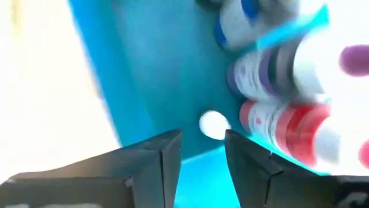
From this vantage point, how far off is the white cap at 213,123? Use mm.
around 137 mm
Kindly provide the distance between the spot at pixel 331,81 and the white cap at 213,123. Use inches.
around 3.0 in
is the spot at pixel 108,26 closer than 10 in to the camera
yes
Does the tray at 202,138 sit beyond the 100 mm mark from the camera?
yes
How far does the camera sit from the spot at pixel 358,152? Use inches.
around 3.0 in
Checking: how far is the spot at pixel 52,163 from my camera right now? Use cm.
around 14.5 cm
